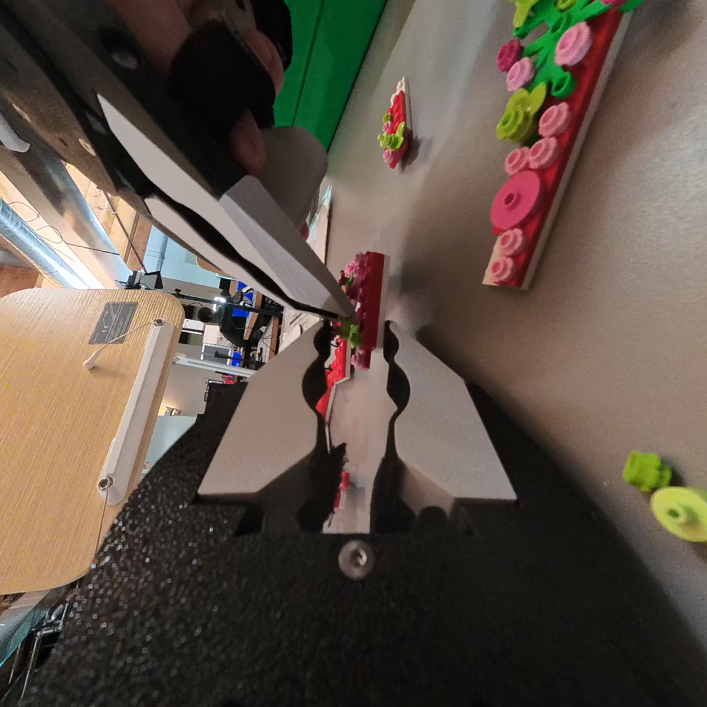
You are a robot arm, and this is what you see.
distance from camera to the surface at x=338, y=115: 35.0 cm
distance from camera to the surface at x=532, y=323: 8.8 cm
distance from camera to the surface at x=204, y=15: 11.7 cm
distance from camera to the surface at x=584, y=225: 7.8 cm
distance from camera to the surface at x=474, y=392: 9.1 cm
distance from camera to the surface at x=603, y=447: 6.7 cm
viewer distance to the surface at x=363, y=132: 26.4 cm
